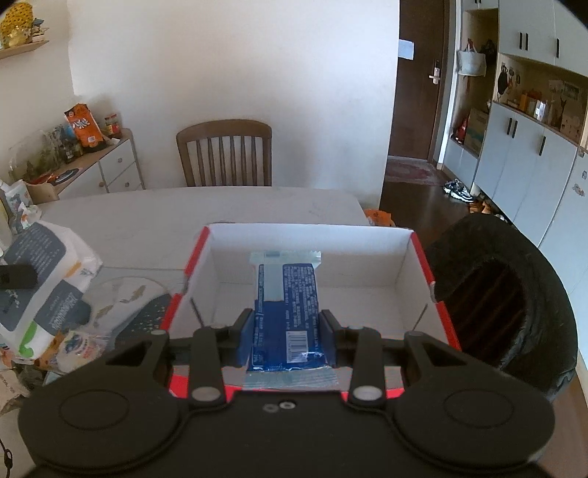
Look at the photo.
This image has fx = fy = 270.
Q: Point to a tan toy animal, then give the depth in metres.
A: not in the image
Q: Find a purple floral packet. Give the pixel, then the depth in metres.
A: no purple floral packet in view
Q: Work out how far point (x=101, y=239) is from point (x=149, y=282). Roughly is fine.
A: 0.22 metres
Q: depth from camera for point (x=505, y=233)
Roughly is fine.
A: 0.47 metres
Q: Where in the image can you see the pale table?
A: (x=165, y=213)
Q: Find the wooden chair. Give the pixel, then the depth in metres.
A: (x=224, y=154), 1.24 metres
